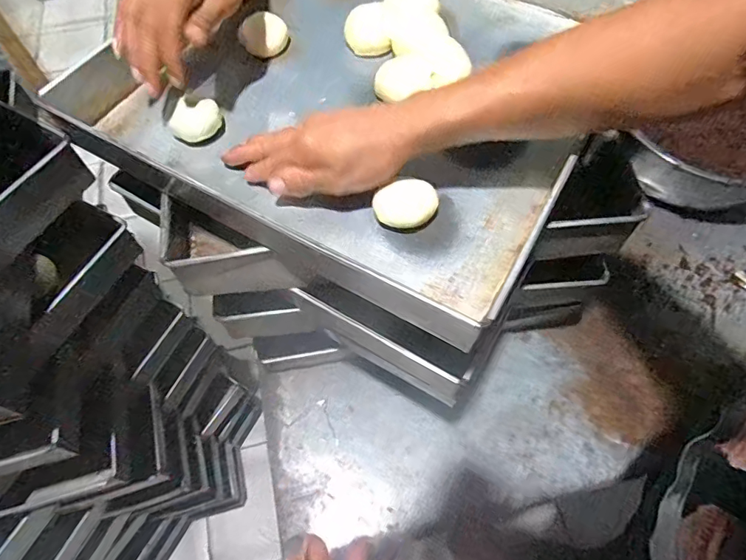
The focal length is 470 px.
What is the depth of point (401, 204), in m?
0.408
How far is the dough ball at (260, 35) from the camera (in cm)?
53.3
